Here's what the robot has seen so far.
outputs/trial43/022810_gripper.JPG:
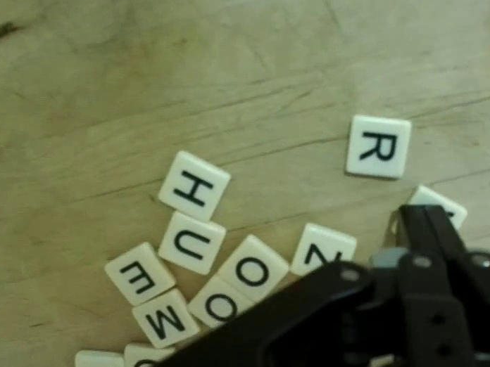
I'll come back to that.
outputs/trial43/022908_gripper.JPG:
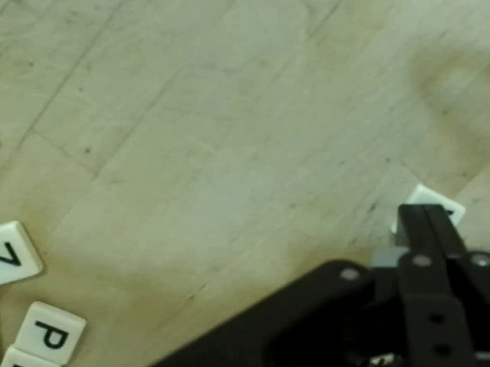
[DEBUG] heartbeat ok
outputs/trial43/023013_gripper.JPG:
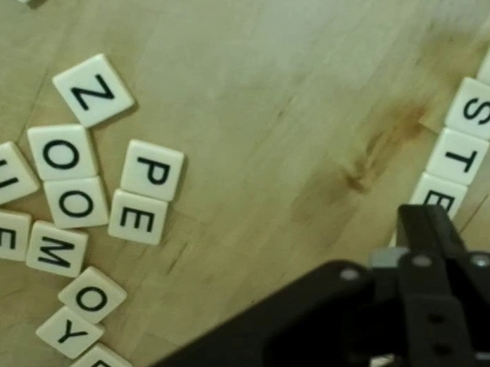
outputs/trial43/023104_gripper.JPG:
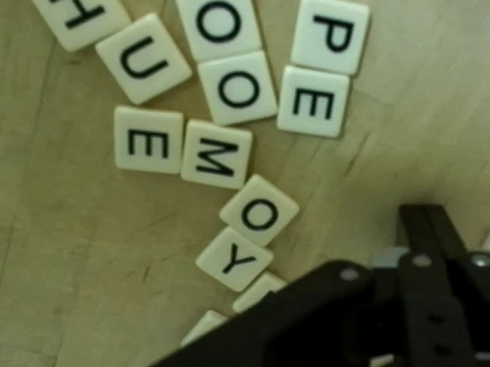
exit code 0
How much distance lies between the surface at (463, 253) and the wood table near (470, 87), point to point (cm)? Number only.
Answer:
5.2
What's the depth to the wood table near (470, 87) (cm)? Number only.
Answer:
14.6
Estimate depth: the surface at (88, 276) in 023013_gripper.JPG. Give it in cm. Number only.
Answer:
20.6
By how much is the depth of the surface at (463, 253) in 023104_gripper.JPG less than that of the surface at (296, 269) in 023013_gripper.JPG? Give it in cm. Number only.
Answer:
8.1
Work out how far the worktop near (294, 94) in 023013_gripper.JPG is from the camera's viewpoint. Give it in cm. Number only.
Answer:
17.9
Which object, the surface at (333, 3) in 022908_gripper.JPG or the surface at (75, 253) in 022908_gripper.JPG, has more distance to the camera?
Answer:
surface at (75, 253) in 022908_gripper.JPG
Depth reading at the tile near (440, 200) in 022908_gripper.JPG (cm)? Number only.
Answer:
16.5
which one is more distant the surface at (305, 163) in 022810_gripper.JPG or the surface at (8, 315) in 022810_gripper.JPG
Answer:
surface at (8, 315) in 022810_gripper.JPG
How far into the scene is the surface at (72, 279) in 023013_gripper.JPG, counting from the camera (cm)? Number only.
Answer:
21.2
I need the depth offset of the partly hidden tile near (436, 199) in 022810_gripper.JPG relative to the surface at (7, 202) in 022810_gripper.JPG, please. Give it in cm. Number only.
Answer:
-3.0
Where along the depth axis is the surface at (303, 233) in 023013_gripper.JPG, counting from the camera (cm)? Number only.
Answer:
20.0
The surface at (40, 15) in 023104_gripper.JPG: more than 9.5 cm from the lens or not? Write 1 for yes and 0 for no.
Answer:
1
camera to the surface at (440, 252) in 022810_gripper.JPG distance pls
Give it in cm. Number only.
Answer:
13.0
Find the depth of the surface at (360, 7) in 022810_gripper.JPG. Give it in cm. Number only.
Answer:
15.2
